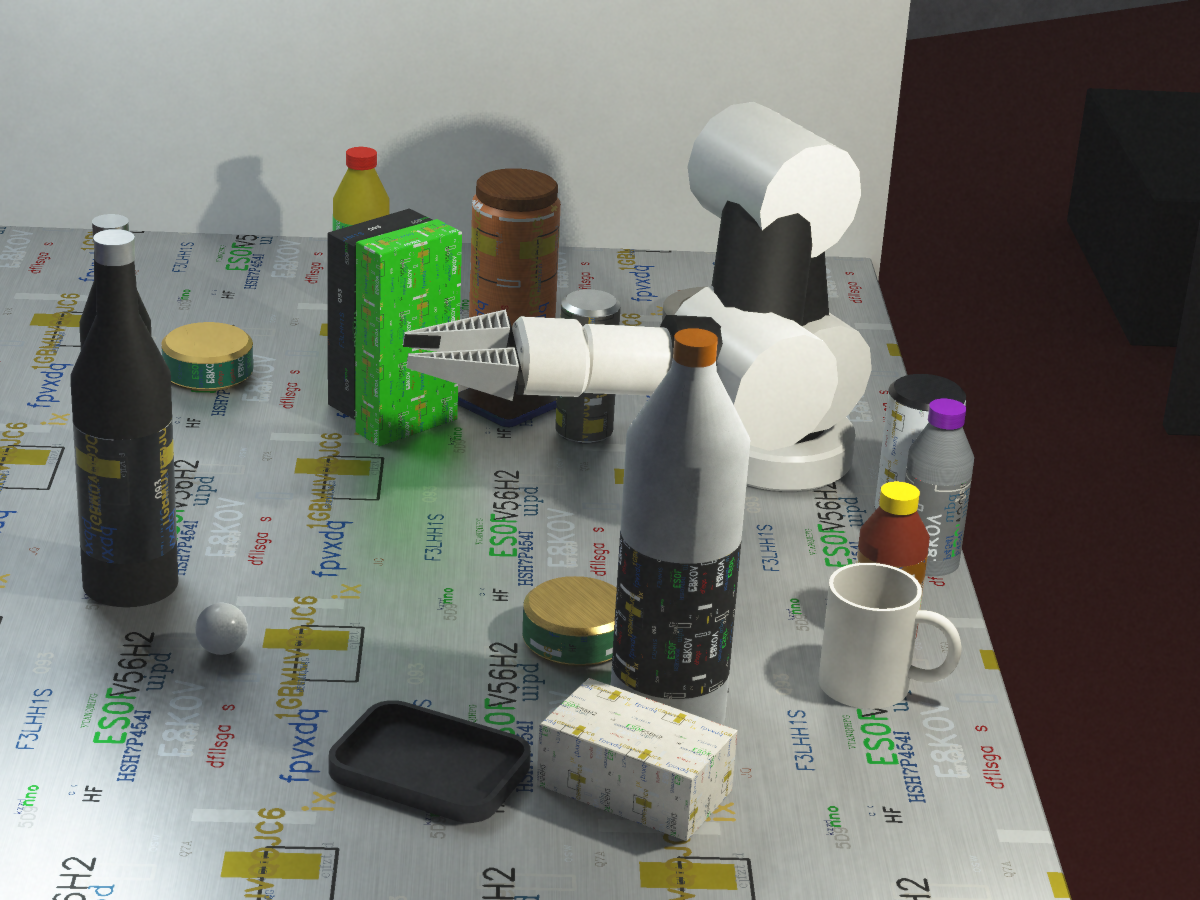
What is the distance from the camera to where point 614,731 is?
5.515 ft

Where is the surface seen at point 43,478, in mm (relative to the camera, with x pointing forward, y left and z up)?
(2068, 481, -25)

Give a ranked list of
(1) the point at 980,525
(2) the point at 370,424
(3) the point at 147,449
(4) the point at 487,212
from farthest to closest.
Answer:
1. (1) the point at 980,525
2. (4) the point at 487,212
3. (2) the point at 370,424
4. (3) the point at 147,449

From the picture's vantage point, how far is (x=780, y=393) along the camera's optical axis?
1.929 meters

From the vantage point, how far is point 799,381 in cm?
193.4

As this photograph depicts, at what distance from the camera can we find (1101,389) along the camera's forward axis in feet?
13.300

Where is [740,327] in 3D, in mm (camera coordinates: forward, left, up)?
(1932, -114, 99)

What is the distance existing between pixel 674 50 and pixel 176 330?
0.603 m

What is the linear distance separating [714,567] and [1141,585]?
192.1 centimetres

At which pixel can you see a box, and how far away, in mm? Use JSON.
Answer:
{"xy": [636, 758], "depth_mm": 1654}

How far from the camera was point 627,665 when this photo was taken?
1.750m

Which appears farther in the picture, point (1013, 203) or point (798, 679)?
point (1013, 203)

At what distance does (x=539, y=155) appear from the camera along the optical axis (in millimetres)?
2524

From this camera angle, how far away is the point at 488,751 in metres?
1.739

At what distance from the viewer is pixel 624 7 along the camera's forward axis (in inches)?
96.49

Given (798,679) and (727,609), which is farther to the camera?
(798,679)

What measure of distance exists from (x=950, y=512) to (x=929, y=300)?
7.925ft

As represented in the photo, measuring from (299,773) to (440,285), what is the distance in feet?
1.856
